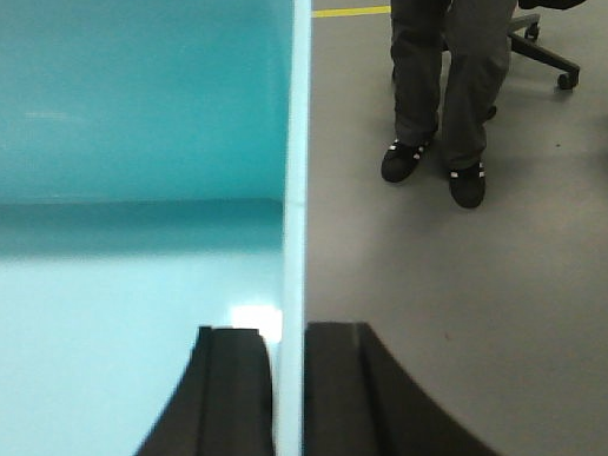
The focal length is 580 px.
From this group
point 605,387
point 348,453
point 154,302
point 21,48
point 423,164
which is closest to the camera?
point 348,453

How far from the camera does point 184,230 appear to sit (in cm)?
24.8

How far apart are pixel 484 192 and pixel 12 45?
1.602 meters

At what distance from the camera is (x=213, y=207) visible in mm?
256

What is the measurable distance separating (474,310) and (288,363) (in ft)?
4.544

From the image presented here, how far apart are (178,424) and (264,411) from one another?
0.043 feet

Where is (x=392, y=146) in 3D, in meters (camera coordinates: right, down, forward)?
(0.260, -0.240, 1.729)

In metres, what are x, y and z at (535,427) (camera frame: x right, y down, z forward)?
(0.469, 0.405, 1.243)

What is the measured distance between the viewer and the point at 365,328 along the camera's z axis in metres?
0.108

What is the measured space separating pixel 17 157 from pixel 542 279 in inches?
56.38

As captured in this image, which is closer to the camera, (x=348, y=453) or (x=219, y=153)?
(x=348, y=453)

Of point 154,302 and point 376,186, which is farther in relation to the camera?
point 376,186

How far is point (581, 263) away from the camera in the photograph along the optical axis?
4.891ft

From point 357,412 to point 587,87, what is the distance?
2107mm

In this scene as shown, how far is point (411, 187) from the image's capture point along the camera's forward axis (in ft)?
5.570

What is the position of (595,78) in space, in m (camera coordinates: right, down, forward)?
(0.949, -0.491, 1.958)

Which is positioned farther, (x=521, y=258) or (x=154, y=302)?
(x=521, y=258)

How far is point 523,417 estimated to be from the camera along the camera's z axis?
1252 millimetres

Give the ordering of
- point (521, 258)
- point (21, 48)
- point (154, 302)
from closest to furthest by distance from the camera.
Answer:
point (21, 48) → point (154, 302) → point (521, 258)

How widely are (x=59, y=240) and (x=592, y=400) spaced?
129.1cm

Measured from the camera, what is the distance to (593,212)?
1589 millimetres

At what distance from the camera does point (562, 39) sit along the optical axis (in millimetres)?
2128

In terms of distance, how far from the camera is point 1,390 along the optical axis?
0.708 ft
